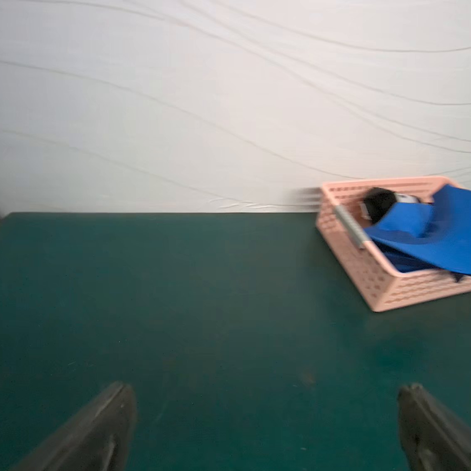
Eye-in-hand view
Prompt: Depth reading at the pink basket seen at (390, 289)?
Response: around 35.3 cm

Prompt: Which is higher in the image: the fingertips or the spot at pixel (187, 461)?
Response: the fingertips

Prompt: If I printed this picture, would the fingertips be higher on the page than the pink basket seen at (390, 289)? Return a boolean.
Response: false

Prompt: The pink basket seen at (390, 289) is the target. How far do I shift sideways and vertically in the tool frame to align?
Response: 15.8 cm to the right / 12.1 cm down

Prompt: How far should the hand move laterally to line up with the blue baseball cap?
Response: 25.7 cm to the right

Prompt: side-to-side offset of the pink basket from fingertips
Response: 15.8 cm to the right

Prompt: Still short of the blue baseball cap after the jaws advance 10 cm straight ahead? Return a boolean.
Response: true

